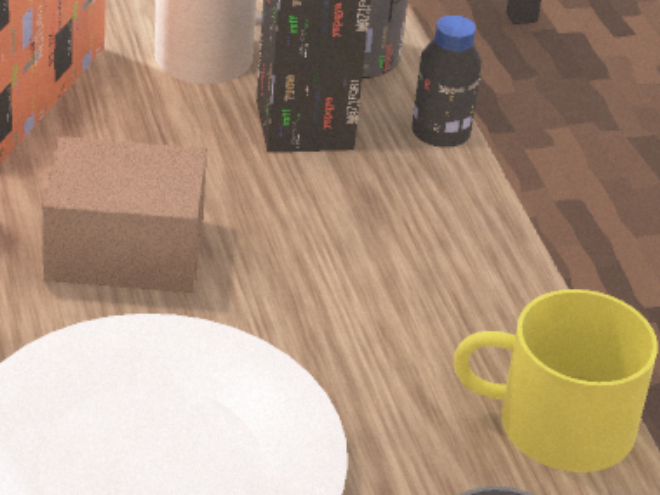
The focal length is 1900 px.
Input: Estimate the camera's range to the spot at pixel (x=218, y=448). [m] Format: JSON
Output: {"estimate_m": 1.23}
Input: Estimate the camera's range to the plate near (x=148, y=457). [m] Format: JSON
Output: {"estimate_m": 1.22}
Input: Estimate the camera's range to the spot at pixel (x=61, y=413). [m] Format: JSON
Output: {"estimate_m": 1.24}
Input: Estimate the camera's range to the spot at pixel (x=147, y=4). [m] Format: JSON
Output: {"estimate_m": 1.62}
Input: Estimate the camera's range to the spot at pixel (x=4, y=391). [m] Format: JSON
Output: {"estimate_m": 1.23}
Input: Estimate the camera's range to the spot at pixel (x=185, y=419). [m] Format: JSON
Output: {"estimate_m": 1.25}
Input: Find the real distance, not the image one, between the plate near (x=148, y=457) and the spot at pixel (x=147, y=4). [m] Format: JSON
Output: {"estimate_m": 0.53}
